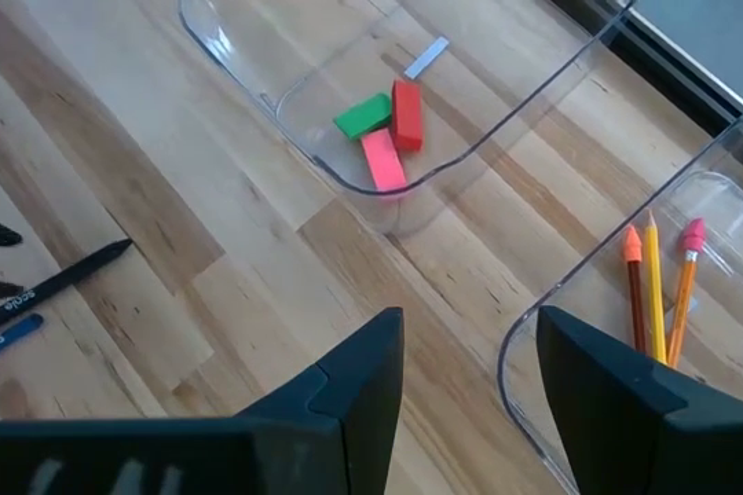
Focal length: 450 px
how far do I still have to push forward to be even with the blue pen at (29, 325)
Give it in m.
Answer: ~0.154 m
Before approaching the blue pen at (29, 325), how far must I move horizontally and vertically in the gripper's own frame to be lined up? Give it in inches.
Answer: Left by 10.7 in and down by 3.5 in
